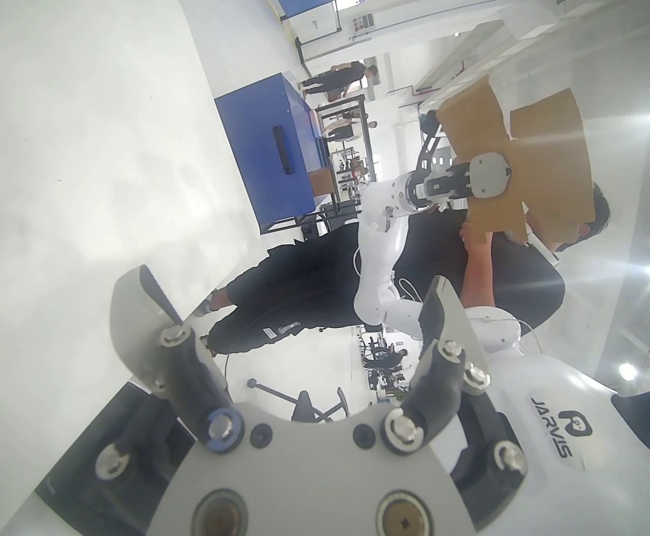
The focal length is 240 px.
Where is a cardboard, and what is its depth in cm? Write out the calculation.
Position in the image: (321, 179)
Edges: (318, 169), (325, 194)
Apparent span = √((325 - 318)² + (194 - 169)²) = 26 px
Real span ≈ 9.5 cm
Distance = focal length · real span / apparent span = 240 · 9.5 / 26 = 87.7 cm
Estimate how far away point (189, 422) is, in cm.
6.3
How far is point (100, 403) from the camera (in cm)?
24.3
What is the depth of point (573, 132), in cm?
24.4
